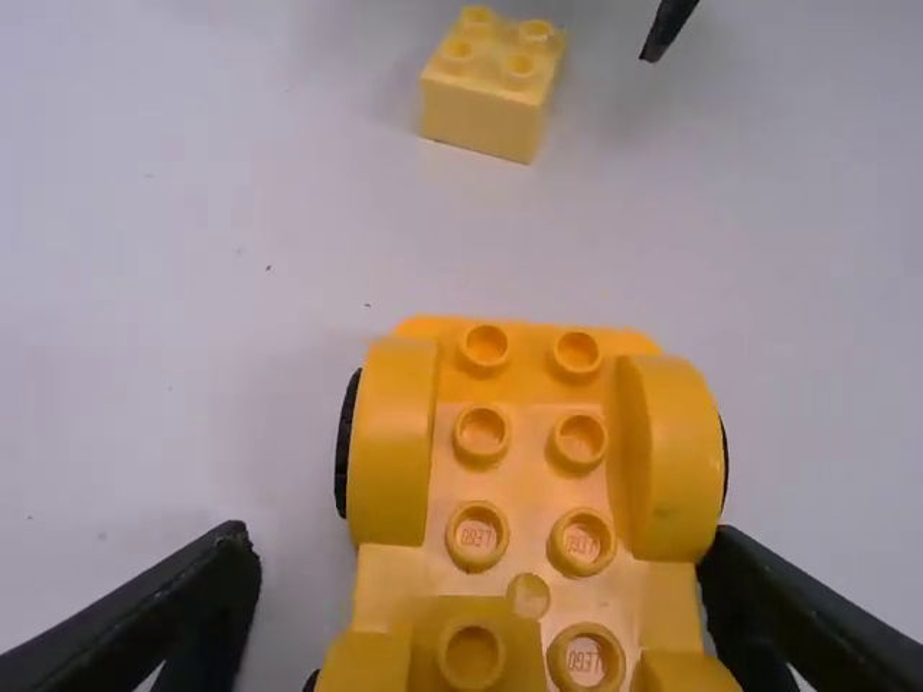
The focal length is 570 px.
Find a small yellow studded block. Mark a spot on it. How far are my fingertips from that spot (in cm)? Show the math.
Where the fingertips would meet: at (476, 555), depth ≈ 9.5 cm
Small yellow studded block: at (488, 75), depth ≈ 14.2 cm
Forward = object depth - fingertip depth = 14.2 - 9.5 = 4.7 cm
Right of the fingertips ≈ 0.3 cm
Down from the fingertips ≈ -10.4 cm
Distance = √(forward² + right² + down²) = √(4.7² + 0.3² + (-10.4)²) = 11.4 cm
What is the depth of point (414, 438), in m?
0.082
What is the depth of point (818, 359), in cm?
13.1
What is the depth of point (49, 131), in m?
0.150
